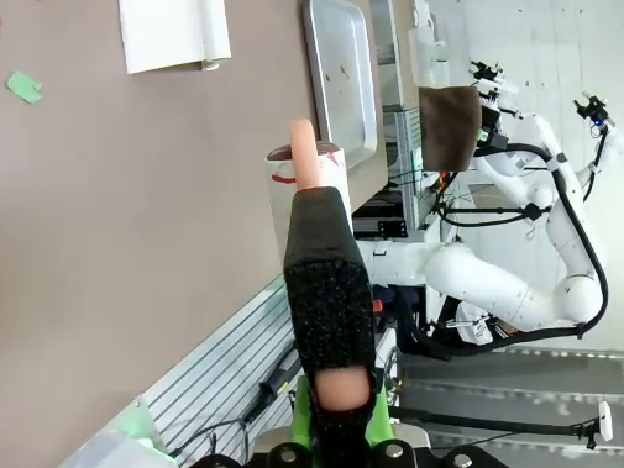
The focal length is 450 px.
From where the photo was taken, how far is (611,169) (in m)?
3.16

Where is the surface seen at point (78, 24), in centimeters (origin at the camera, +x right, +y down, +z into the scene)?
(-22.8, -21.0, 36.7)

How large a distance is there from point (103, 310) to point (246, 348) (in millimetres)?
508

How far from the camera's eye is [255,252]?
66.4 centimetres

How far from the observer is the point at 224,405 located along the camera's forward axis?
0.81m

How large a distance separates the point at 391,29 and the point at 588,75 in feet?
7.11

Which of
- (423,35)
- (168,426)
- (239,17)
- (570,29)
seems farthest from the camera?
(570,29)

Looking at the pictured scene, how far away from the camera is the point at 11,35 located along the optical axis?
30.2 cm

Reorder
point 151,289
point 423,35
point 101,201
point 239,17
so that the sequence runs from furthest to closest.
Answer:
point 423,35
point 239,17
point 151,289
point 101,201

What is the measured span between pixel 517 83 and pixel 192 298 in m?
3.56

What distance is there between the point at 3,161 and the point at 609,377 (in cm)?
448.7

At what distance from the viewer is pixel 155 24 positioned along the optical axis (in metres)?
0.42

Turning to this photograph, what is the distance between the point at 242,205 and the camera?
0.64m

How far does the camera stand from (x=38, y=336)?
34.5cm

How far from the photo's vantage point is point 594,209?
3.33 metres

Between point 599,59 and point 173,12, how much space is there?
3.70 meters

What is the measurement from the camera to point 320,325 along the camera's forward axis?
0.334 ft

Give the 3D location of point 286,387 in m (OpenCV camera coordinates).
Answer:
(-0.059, 0.352, 0.991)

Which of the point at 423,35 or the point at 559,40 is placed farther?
the point at 559,40

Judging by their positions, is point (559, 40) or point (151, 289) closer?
point (151, 289)

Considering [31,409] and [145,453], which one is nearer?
[31,409]

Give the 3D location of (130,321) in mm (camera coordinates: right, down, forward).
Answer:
(-195, 92, 447)

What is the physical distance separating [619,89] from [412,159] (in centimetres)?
232.5
